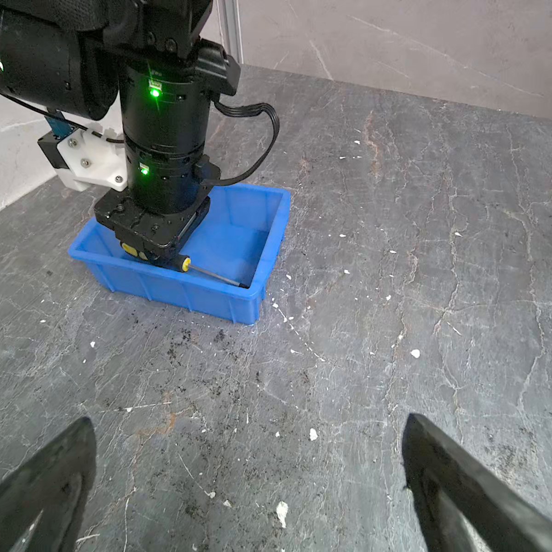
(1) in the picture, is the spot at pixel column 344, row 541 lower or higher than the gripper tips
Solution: Lower
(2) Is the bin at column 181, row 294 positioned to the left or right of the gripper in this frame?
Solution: Left
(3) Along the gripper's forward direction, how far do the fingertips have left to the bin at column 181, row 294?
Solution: Around 19.4 cm
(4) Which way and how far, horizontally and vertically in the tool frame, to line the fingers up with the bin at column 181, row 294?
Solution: Left by 6.2 cm, down by 6.9 cm
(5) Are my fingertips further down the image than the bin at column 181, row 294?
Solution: Yes
